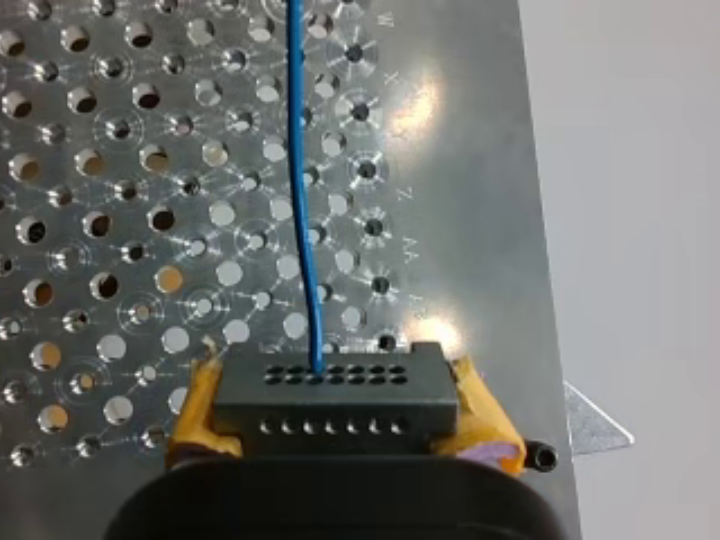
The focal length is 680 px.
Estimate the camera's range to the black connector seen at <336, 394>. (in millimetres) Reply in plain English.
Close to 107 millimeters.
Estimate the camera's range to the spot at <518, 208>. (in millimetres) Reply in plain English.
Close to 244 millimeters.
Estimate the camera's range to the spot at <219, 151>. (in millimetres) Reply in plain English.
Close to 225 millimeters.
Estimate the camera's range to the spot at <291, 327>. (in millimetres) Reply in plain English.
Close to 225 millimeters.
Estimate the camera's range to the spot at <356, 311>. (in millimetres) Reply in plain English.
Close to 230 millimeters.
